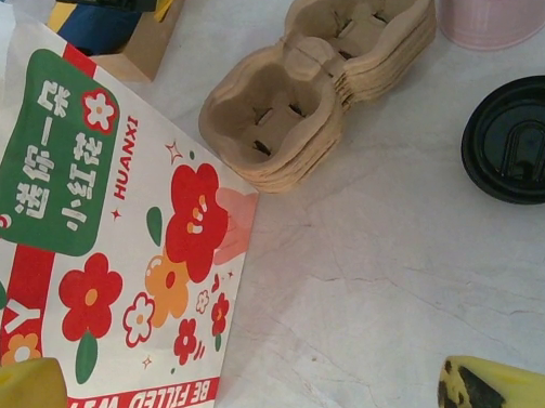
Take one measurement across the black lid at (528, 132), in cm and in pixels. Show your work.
Actual size ≈ 9.1 cm
Edges: (528, 77), (528, 204)
Size in the image = 204 - 77 = 127 px
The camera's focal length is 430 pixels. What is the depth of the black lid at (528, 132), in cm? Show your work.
Depth = focal length * actual size / size in the image = 430 * 9.1 / 127 = 30.8 cm
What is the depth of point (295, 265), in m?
0.39
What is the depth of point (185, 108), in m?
0.49
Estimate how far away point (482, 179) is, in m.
0.32
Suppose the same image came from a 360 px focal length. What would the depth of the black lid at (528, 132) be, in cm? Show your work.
Depth = focal length * actual size / size in the image = 360 * 9.1 / 127 = 25.8 cm
